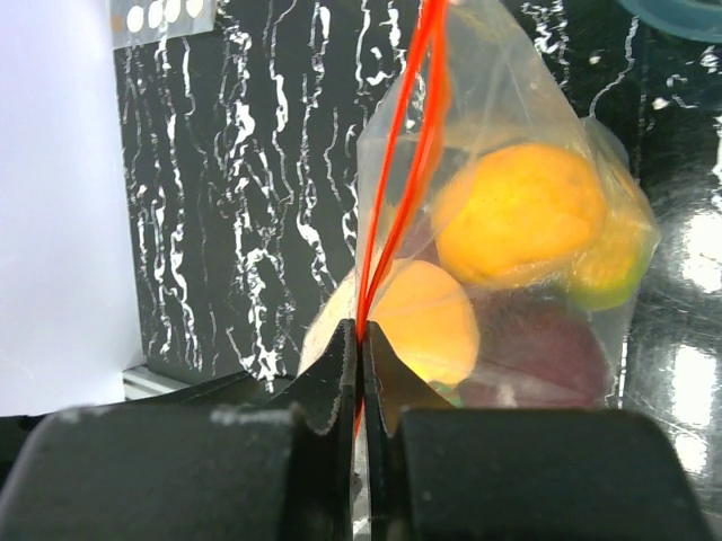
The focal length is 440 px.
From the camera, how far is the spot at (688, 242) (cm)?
26.5
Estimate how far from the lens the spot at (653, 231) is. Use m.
0.271
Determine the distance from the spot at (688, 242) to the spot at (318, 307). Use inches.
11.8
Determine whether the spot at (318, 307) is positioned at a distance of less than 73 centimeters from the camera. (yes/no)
Yes
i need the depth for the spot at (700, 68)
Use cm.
25.1
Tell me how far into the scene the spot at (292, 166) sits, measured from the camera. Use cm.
42.7
